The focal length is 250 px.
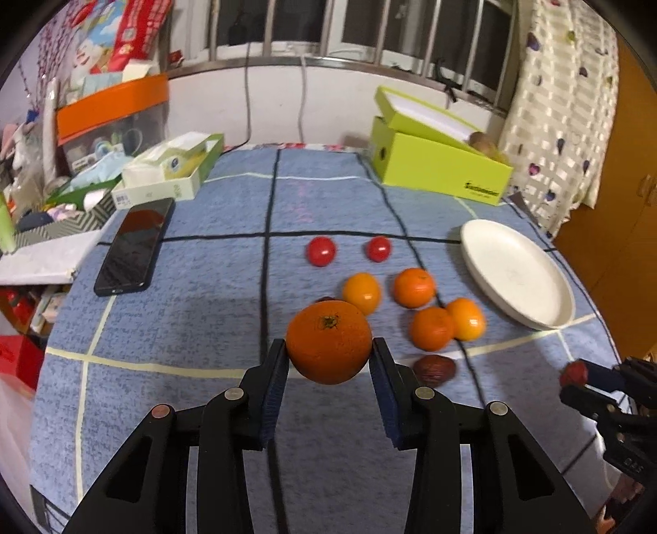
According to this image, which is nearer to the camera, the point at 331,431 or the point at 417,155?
the point at 331,431

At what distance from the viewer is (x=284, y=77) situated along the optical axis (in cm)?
46.6

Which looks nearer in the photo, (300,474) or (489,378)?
(300,474)

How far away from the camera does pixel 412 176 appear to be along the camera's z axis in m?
0.39

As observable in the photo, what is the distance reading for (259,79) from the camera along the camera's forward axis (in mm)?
459

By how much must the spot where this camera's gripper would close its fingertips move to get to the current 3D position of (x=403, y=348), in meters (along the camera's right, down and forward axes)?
(0.060, 0.020, 0.057)

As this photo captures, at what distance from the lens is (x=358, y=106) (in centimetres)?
54.5

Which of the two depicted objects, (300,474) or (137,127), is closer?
(300,474)

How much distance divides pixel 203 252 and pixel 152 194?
0.16 m

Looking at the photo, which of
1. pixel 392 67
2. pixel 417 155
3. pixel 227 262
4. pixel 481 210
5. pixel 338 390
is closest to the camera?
pixel 338 390

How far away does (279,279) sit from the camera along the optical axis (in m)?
0.23

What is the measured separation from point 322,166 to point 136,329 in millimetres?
379

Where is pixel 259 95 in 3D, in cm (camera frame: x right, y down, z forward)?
(-17.0, -45.6, 49.1)

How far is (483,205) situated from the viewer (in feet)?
1.34

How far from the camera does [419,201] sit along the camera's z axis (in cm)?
37.1

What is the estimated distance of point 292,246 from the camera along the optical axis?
0.26m

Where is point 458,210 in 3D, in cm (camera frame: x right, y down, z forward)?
(21.8, -11.5, 37.4)

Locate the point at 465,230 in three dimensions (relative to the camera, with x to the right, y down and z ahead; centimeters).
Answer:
(17.2, -6.1, 27.8)

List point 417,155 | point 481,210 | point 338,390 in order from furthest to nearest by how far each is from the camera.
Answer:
point 481,210 → point 417,155 → point 338,390

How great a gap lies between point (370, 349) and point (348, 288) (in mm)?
91

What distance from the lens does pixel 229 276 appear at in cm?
22.0

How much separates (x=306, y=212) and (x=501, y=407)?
0.28 metres

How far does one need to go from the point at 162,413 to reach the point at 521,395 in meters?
0.26

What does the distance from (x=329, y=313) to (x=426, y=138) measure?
1.213ft

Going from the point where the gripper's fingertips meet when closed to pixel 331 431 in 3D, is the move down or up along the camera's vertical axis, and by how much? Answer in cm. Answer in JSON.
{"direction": "down", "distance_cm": 6.2}

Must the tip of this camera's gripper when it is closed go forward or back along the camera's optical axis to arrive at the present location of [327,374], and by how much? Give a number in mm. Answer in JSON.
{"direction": "back", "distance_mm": 26}

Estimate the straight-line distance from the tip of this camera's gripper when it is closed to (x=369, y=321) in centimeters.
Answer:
8.2
